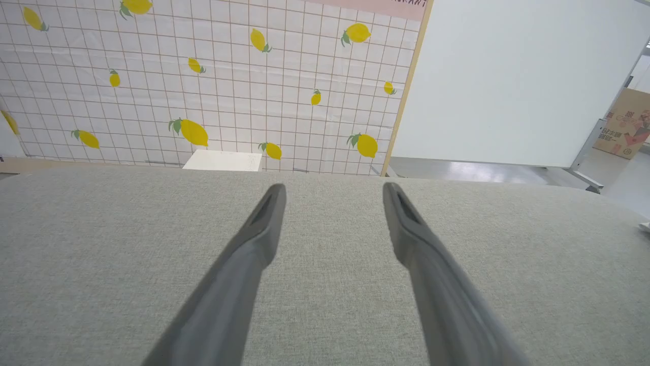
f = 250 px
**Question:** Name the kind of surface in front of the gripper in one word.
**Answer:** Table

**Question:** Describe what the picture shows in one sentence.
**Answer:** Two gripper fingers reach over an empty grey tabletop, with a lemon-patterned grid backdrop and a plain white panel behind it.

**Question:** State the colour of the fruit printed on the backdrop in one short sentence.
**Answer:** The printed fruit is yellow.

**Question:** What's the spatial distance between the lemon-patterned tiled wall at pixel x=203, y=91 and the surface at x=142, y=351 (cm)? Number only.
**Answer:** 74.4

